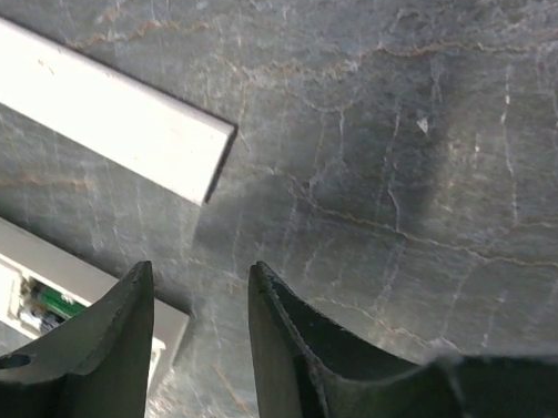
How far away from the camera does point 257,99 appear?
0.479 feet

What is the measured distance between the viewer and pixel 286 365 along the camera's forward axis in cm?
7.7

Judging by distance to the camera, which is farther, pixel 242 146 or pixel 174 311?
pixel 174 311

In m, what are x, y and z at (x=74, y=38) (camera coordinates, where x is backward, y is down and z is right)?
(-0.153, -0.058, -0.068)

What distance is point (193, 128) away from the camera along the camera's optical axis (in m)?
0.150

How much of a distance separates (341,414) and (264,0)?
0.390 feet

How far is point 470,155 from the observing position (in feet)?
0.455

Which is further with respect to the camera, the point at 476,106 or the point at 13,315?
the point at 13,315

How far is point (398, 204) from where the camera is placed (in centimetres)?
14.7

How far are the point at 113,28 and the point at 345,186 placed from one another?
0.089 m

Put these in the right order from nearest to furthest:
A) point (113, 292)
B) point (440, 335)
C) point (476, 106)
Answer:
point (113, 292) < point (476, 106) < point (440, 335)

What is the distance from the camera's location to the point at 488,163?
138 mm

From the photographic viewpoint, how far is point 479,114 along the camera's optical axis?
135 mm

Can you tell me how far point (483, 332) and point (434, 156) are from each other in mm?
55

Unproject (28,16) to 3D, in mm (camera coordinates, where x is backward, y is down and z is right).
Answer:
(-154, -67, -86)

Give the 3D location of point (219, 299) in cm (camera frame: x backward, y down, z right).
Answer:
(-17.0, 3.3, -2.2)

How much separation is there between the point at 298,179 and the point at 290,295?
47 mm

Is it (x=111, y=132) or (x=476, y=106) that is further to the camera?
(x=111, y=132)

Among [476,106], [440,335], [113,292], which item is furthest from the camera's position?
[440,335]

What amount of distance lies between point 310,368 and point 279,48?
0.324 ft

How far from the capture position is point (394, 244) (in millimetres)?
150

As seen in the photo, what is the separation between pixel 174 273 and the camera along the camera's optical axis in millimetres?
171

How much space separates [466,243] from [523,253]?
0.014 m
